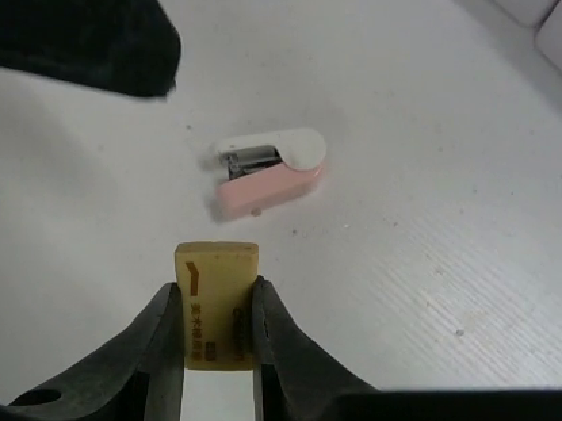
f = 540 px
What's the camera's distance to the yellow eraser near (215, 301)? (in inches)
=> 4.9 inches
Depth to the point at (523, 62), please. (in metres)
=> 0.342 metres
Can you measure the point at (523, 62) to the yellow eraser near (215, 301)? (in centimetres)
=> 29.6 centimetres
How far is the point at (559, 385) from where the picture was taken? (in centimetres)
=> 28.6 centimetres
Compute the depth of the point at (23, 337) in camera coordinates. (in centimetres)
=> 29.2 centimetres
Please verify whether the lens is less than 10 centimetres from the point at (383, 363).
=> No
